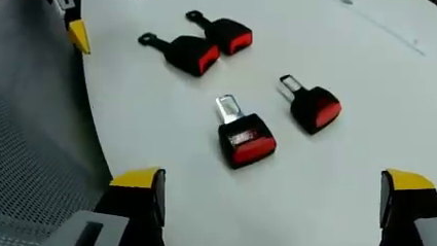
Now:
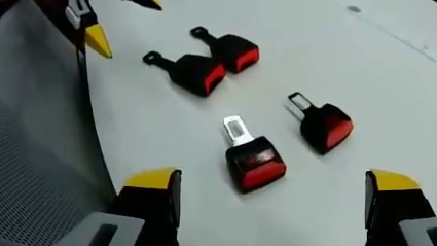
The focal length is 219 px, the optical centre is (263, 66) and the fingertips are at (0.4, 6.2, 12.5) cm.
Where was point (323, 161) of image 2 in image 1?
[312, 140]
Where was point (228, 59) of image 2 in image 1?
[222, 41]
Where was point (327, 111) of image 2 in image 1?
[316, 94]
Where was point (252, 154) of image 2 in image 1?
[243, 130]
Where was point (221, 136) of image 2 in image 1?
[214, 113]
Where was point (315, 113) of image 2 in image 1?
[304, 95]
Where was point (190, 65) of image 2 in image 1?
[185, 46]
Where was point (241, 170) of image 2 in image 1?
[232, 145]
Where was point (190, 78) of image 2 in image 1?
[185, 59]
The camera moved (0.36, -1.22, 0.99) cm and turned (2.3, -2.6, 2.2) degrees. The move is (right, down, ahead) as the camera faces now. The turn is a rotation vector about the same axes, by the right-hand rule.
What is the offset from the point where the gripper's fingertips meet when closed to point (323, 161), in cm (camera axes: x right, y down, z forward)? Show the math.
In image 1: (312, 140)
Lens distortion: too large to triangulate
Depth ≈ 22.6 cm
Right of the camera ≈ 6.8 cm
Down from the camera ≈ 10.7 cm
Offset = (right, down, depth) − fingertips = (6.8, 10.7, 22.6) − (0.4, 6.2, 12.5) = (6.4, 4.5, 10.1) cm
Between the fingers? no
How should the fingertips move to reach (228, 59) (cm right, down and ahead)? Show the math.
In image 1: (222, 41)
Lens distortion: small
With the camera's turn undone = (222, 41) rotated by (-2.3, 2.6, -2.2) degrees = (232, 51)
Shift in y = 51 − 59 = -8 px, too small to triangulate
Depth ≈ 31.9 cm
Right of the camera = (x − centre x) × depth ÷ focal length = (228 − 263) × 31.9 ÷ 219 = -5.1 cm
Down from the camera = (y − centre y) × depth ÷ focal length = (59 − 66) × 31.9 ÷ 219 = -1.0 cm
Offset = (right, down, depth) − fingertips = (-5.1, -1.0, 31.9) − (0.4, 6.2, 12.5) = (-5.5, -7.2, 19.4) cm
Between the fingers? no
